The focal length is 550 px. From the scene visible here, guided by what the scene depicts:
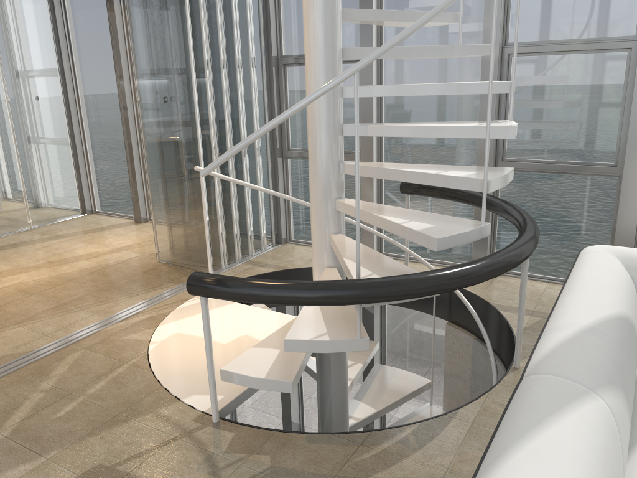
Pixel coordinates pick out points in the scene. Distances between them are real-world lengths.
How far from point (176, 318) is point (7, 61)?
361 centimetres

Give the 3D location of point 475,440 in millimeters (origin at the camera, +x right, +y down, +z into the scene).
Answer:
(647, 831, 2272)

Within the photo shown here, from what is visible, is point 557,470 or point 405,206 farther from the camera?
point 405,206

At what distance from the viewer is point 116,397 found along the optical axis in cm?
267

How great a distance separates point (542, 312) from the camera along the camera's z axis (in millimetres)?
3440

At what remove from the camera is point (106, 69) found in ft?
18.8

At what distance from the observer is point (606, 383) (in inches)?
56.0

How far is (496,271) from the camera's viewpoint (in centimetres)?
232

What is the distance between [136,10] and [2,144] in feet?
7.87

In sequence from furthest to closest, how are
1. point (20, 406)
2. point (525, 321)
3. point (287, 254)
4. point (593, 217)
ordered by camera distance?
1. point (287, 254)
2. point (593, 217)
3. point (525, 321)
4. point (20, 406)

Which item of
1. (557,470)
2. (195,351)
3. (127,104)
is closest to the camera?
(557,470)

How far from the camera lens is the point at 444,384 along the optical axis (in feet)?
13.6

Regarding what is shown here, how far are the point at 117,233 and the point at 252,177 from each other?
5.83 ft

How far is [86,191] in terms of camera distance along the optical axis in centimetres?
632

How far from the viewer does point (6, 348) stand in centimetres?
321

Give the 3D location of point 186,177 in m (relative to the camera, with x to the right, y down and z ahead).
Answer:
(-1.00, -0.47, 4.17)

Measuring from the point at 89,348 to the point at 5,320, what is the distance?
2.73ft

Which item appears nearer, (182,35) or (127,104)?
(182,35)

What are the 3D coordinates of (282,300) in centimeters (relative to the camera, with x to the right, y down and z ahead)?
(-14, 24, 212)

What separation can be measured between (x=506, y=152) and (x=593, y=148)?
550mm

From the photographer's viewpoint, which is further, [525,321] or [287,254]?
[287,254]

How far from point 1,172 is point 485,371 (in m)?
4.88

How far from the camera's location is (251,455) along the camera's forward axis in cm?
223
